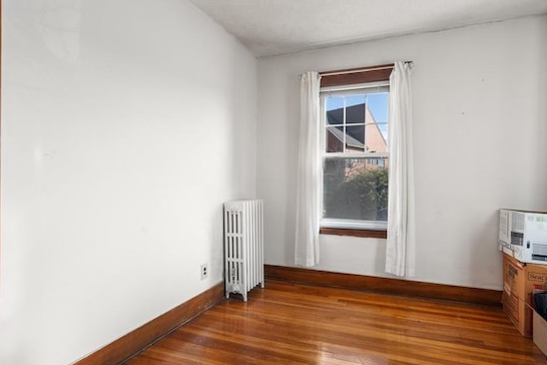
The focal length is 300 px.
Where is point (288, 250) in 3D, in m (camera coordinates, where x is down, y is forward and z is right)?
(0.78, 3.43, 0.17)

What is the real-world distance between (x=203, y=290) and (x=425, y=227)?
2.18 metres

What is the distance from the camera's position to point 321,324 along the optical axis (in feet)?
7.69

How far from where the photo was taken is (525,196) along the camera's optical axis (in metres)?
2.59

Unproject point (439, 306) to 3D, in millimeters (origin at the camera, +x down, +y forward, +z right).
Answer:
(1134, 2657, 1520)

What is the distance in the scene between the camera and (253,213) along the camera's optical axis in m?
3.03

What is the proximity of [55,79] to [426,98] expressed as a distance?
114 inches

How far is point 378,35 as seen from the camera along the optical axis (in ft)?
9.88

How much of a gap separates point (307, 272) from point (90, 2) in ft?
9.47

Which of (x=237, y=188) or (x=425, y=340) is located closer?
(x=425, y=340)

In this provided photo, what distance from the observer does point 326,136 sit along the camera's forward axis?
3365 mm

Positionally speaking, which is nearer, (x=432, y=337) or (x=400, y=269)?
(x=432, y=337)

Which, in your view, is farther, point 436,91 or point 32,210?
point 436,91

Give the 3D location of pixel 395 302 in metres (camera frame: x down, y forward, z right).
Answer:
(1.14, 2.77, 1.16)

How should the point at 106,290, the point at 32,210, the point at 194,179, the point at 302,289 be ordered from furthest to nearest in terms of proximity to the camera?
the point at 302,289 > the point at 194,179 > the point at 106,290 > the point at 32,210

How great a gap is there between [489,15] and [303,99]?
1784 millimetres

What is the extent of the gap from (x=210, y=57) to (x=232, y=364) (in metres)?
2.46

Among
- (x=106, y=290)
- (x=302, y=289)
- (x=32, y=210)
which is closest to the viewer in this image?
(x=32, y=210)

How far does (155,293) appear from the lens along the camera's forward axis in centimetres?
216

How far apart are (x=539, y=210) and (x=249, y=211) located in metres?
2.59

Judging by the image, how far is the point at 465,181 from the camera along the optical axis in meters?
2.77

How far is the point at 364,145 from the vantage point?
3214 mm

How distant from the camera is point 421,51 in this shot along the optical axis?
294cm
